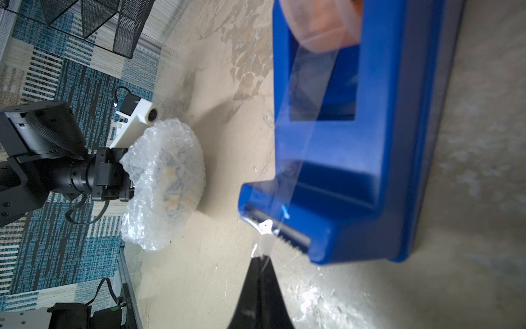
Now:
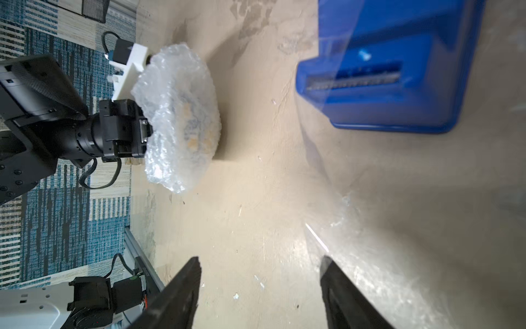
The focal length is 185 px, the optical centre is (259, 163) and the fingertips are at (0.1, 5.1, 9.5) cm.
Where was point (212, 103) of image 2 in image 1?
[198, 165]
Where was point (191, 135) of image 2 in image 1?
[173, 195]
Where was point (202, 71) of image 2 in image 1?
[190, 141]
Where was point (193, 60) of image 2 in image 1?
[183, 132]
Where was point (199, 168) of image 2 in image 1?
[175, 227]
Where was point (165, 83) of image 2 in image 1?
[153, 153]
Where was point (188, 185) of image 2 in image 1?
[161, 245]
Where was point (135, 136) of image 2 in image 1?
[125, 181]
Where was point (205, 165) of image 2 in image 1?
[182, 222]
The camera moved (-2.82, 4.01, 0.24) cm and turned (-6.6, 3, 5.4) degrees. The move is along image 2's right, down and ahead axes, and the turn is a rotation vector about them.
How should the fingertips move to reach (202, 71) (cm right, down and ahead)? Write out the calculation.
Same point in image 1: (190, 141)
Lens distortion: small, but non-square pixels can throw off triangulation
Estimated depth: about 16.2 cm
Right of the camera: about -5.0 cm
Down from the camera: about -7.5 cm
Offset = (right, down, depth) - fingertips = (-5.0, -7.5, 16.2) - (0.1, 5.1, 9.5) = (-5.1, -12.6, 6.7) cm
Would the fingertips close on that exact spot? no
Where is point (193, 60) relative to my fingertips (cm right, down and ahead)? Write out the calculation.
Same point in image 1: (183, 132)
Lens distortion: small, but non-square pixels can throw off triangulation
Estimated depth: about 15.5 cm
Right of the camera: about -5.6 cm
Down from the camera: about -8.1 cm
Offset = (right, down, depth) - fingertips = (-5.6, -8.1, 15.5) - (0.1, 5.1, 9.5) = (-5.7, -13.2, 6.0) cm
Would the fingertips close on that exact spot? no
